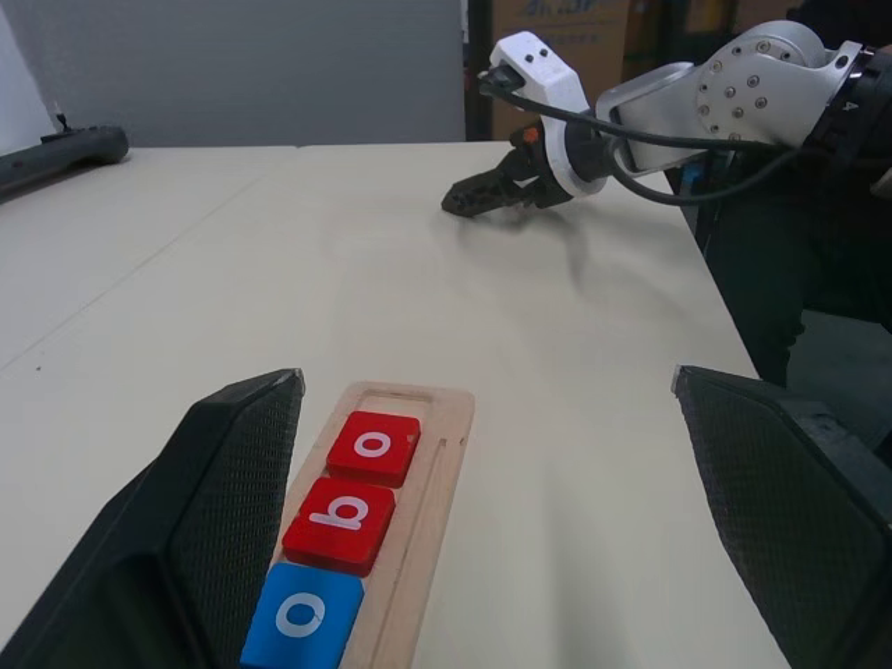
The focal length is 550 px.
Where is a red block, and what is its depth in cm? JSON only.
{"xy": [336, 533], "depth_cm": 18.1}
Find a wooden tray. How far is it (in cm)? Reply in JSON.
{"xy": [397, 584], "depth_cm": 17.1}
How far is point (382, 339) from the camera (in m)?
0.297
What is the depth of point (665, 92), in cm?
31.9
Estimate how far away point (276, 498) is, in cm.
9.1
